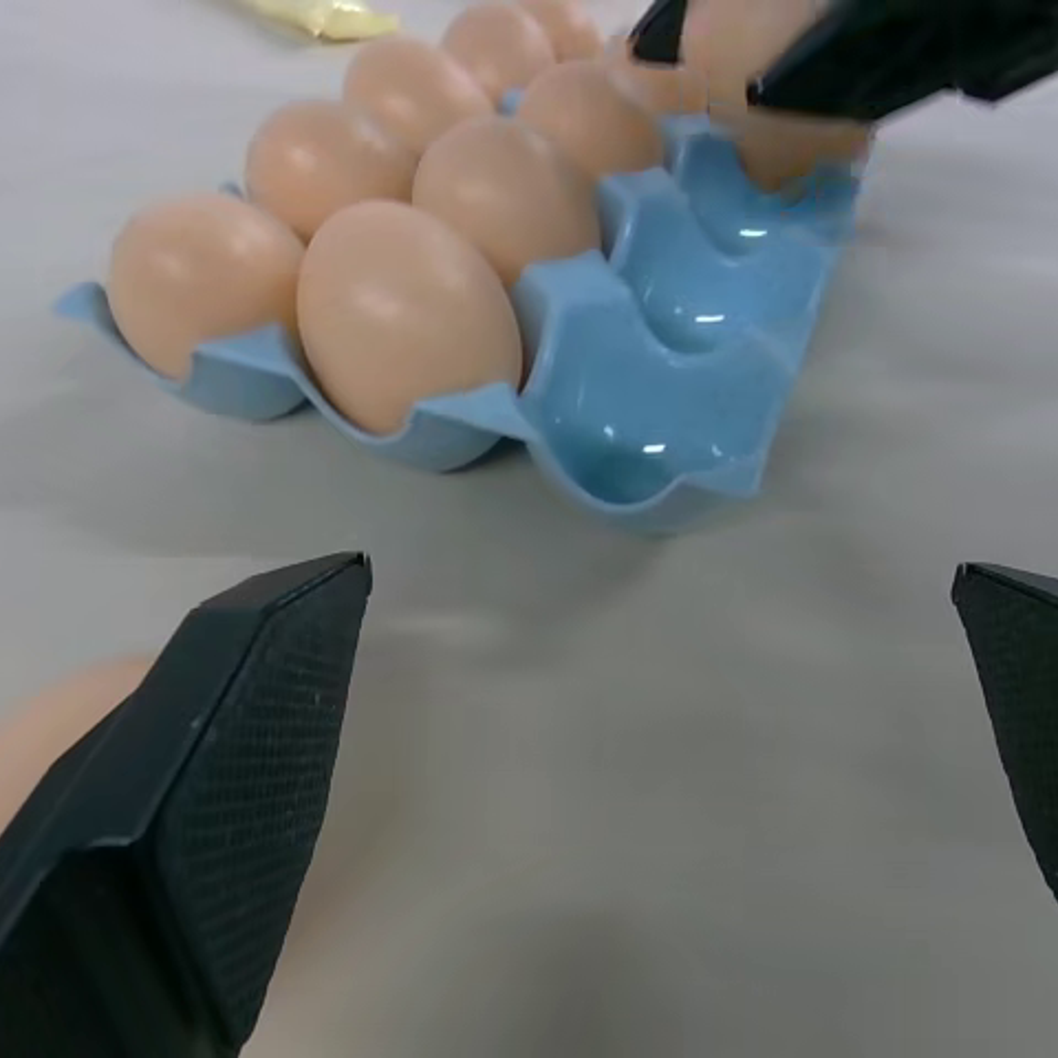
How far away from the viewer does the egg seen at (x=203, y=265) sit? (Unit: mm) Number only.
165
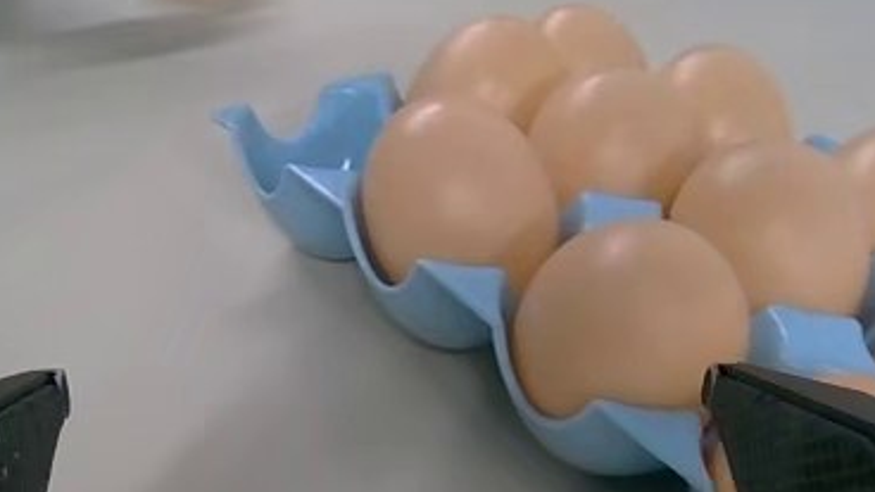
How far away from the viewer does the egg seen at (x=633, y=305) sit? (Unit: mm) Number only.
162
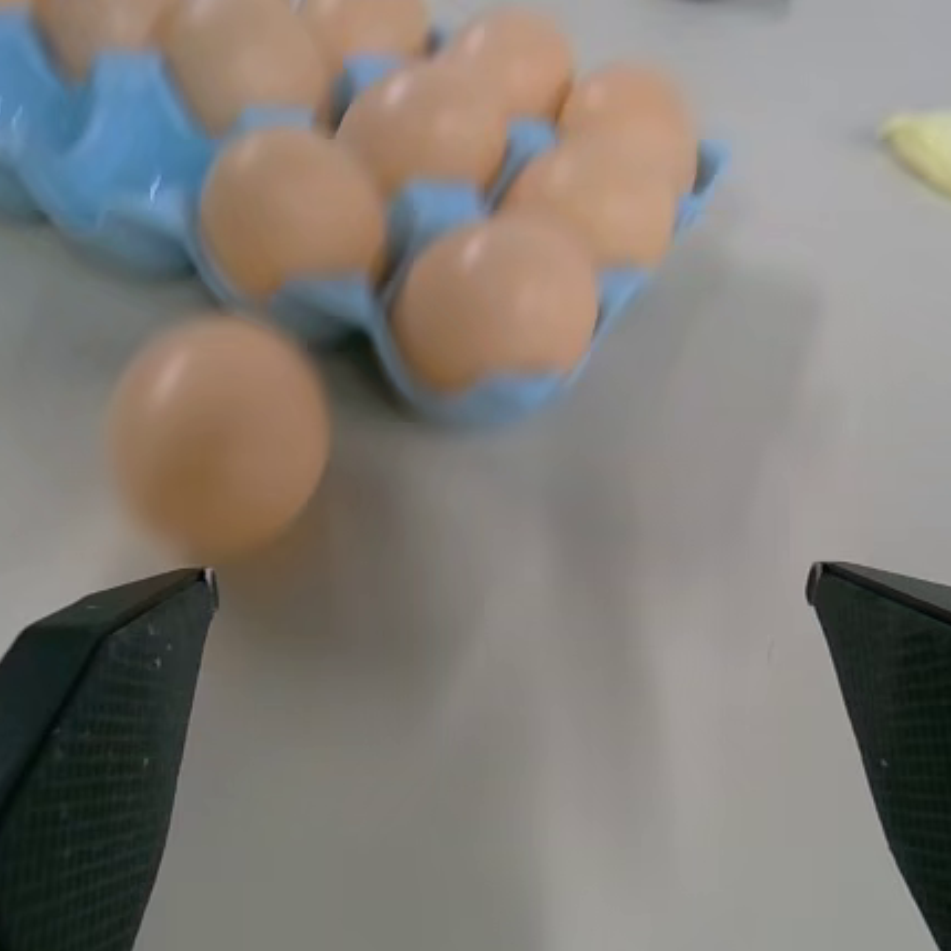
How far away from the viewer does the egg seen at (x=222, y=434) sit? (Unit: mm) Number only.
152
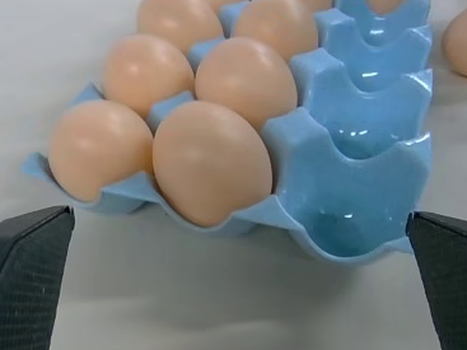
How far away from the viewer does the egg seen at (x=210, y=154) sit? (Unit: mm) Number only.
167
